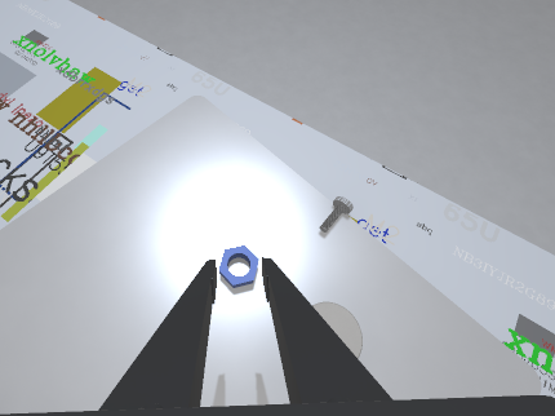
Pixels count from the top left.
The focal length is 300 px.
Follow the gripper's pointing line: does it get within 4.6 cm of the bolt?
No
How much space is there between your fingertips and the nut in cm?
13.3
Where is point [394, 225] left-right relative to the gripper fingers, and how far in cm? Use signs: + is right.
15.6
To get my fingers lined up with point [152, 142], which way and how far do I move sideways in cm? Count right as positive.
-9.4
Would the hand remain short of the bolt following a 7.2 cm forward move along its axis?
Yes
